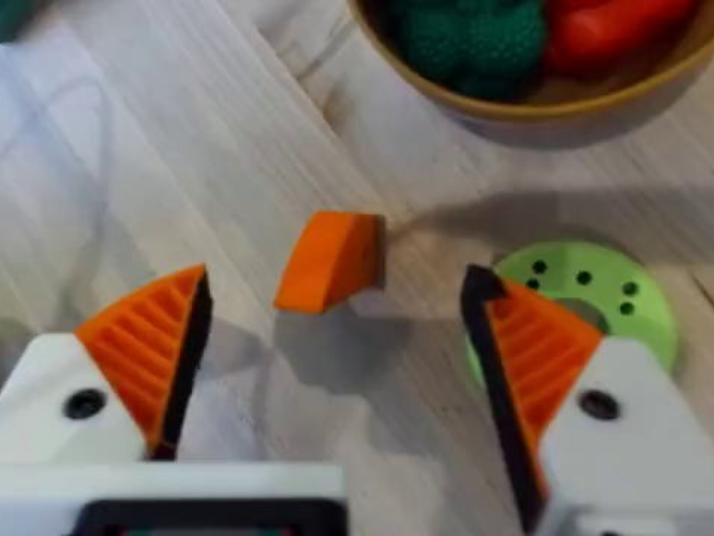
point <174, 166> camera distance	0.31 m
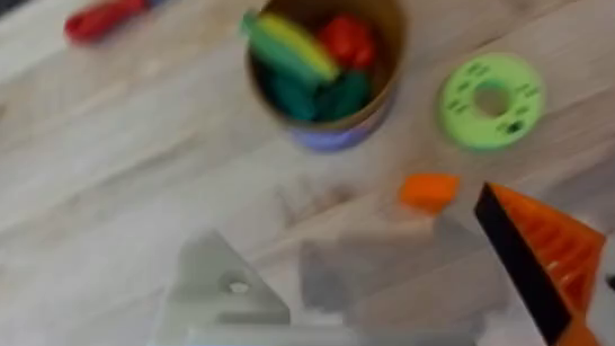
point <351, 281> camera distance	0.40 m
